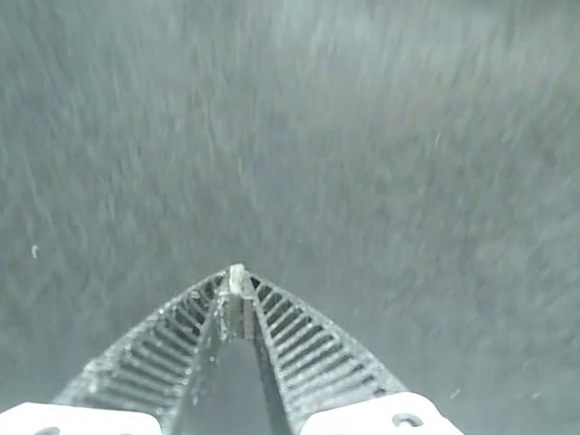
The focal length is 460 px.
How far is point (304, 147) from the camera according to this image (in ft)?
0.478

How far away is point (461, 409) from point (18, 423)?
11.5 cm

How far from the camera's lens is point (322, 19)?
149 mm

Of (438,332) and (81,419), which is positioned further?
(438,332)

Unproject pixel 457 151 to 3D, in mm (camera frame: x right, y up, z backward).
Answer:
(52, 21, -144)

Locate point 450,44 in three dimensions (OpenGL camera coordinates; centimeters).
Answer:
(5.1, 5.5, -14.8)

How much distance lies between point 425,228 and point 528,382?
5.2cm

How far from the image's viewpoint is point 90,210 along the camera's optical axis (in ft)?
0.475

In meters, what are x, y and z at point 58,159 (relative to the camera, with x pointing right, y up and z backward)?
(-0.074, 0.019, -0.146)

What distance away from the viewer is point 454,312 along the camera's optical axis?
0.139m

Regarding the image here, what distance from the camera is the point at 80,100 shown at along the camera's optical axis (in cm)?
14.8

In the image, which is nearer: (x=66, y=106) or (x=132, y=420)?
(x=132, y=420)

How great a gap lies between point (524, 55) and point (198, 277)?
0.407 feet

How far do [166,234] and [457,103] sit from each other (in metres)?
0.100

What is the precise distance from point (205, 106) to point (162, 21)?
32mm

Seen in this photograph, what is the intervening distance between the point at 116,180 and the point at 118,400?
0.269ft

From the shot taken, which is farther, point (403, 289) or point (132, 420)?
point (403, 289)

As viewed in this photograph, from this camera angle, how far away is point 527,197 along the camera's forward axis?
0.467 ft

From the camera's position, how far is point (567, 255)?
0.141 meters

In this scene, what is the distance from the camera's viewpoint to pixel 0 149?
146mm

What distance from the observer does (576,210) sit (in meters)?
0.142
